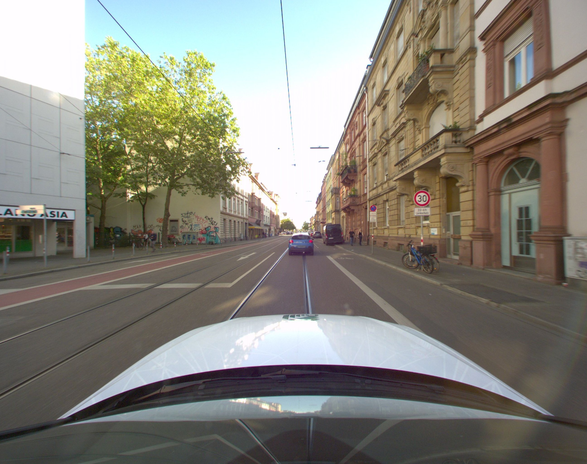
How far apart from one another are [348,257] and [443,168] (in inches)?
266

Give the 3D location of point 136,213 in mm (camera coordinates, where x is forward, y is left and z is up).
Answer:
(29838, 21886, 2297)

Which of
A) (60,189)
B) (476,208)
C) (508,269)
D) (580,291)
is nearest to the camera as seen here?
(580,291)

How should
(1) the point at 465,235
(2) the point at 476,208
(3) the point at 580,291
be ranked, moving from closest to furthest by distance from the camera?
(3) the point at 580,291 → (2) the point at 476,208 → (1) the point at 465,235

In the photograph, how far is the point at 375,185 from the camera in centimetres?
2102

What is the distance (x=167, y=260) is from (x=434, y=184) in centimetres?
1554

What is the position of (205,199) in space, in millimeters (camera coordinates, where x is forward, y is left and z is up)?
(29699, 12410, 4175)

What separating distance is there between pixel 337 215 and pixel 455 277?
32.5m

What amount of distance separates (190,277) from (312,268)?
4.60m

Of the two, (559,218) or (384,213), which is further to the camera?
(384,213)

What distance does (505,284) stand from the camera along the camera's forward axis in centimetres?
570

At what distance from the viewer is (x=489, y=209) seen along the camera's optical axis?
7955 millimetres

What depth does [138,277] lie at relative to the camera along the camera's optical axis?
806 centimetres

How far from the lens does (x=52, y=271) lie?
10083mm

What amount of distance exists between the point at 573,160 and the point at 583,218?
4.71 ft

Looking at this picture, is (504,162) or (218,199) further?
(218,199)

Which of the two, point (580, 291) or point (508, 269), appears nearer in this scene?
point (580, 291)

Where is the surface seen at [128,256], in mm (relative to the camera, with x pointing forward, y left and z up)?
(16443, 12655, -1899)

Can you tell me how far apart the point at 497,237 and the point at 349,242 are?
67.8 feet

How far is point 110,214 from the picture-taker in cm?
2932

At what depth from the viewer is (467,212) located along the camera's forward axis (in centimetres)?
882

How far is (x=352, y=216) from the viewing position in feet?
93.1

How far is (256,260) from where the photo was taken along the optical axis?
39.9 feet
